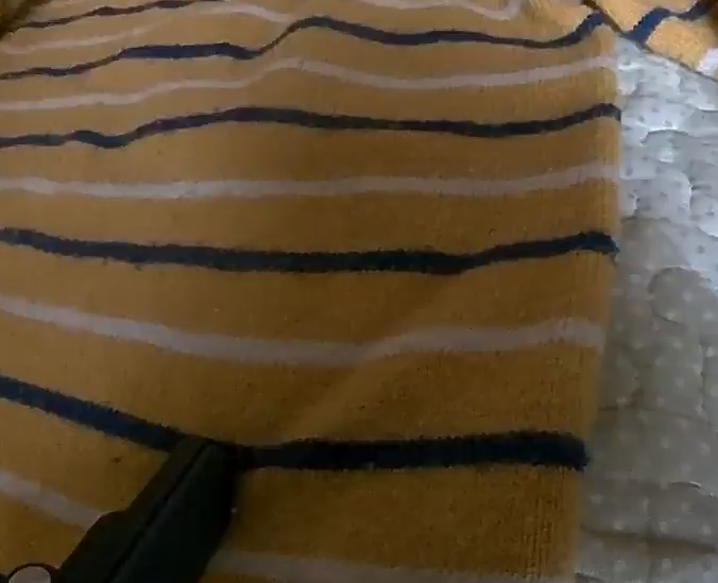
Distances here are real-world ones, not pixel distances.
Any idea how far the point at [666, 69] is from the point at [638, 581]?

13.3 cm.

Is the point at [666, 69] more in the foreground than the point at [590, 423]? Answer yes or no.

No.

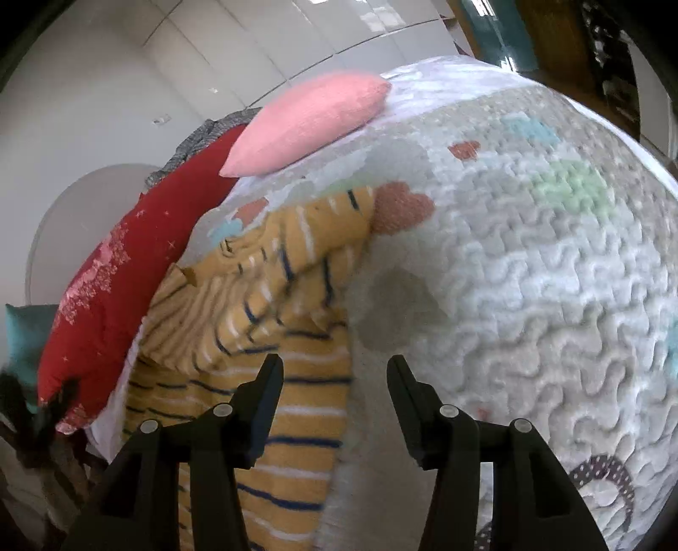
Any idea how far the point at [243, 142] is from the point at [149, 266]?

36.2 cm.

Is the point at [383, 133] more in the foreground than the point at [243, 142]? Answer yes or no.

Yes.

